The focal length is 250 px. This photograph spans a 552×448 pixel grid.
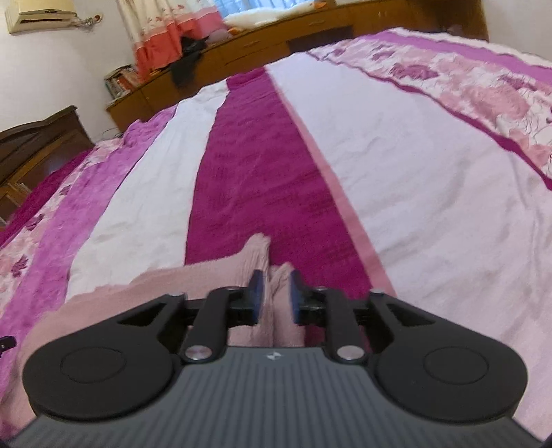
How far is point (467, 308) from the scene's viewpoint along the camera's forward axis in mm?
124

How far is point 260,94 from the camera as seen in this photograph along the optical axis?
681 millimetres

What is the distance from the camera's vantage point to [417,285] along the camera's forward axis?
0.510 ft

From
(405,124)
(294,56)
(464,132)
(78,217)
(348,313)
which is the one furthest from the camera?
(294,56)

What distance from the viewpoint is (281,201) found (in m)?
0.285

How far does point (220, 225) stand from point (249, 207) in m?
0.040

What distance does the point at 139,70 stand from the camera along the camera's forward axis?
1904mm

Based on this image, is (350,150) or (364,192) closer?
(364,192)

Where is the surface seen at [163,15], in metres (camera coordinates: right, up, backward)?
(-0.999, 1.774, -1.601)

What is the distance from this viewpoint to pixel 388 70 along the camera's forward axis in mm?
474

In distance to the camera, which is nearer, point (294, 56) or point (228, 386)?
point (228, 386)

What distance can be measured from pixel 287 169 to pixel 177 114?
89.8cm

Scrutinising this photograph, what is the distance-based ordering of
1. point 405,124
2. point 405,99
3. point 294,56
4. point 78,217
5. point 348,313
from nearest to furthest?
point 348,313 < point 405,124 < point 405,99 < point 78,217 < point 294,56

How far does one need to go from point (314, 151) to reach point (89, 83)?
8.356 ft

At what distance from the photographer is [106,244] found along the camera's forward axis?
15.09 inches

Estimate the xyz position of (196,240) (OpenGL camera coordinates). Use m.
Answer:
(-0.096, -0.031, -0.299)

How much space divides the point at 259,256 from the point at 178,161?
38.8 cm

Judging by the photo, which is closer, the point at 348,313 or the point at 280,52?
the point at 348,313

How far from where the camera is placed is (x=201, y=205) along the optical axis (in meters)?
0.350

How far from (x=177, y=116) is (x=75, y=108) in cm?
131.1

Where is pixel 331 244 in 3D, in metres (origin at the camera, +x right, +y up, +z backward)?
(0.048, -0.025, -0.216)

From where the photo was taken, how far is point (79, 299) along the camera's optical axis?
282 mm

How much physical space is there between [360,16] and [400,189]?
227.7cm
